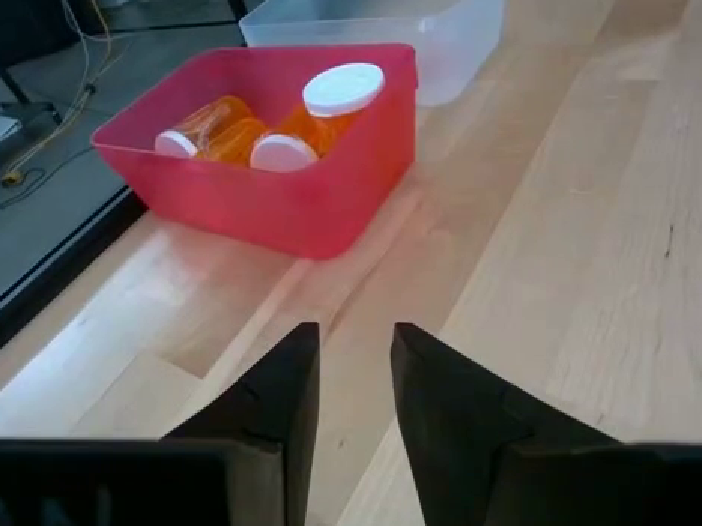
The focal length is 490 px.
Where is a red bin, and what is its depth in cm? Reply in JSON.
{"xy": [299, 212], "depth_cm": 23.6}
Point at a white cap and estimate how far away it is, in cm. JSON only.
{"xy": [343, 89], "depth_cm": 25.1}
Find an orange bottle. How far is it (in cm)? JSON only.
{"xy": [182, 142], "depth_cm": 32.2}
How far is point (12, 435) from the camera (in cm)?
23.9
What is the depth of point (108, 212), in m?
0.333
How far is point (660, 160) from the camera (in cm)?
24.1
